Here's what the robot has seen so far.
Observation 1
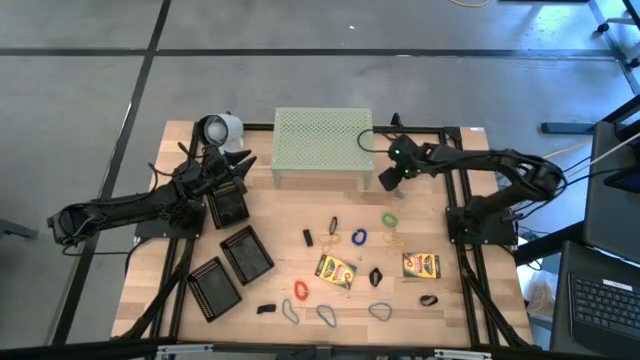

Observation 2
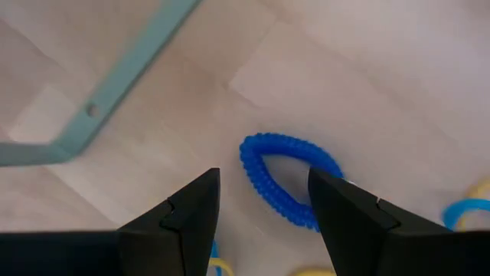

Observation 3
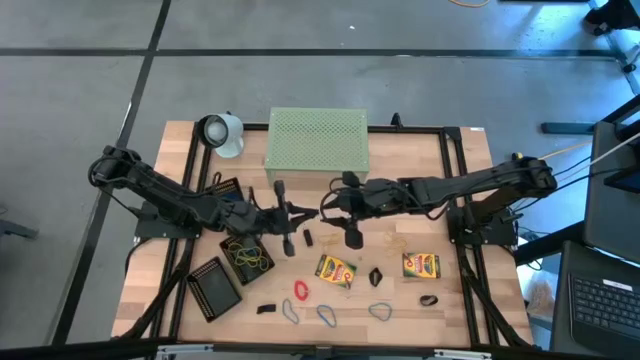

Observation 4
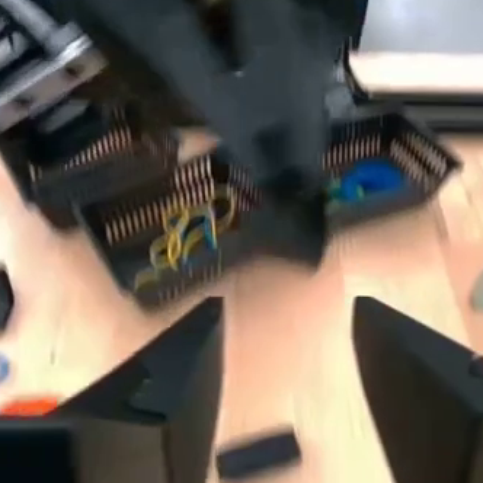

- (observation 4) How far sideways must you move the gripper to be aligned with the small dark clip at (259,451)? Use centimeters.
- 0.4 centimetres left.
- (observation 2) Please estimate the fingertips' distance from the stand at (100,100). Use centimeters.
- About 9.7 centimetres.
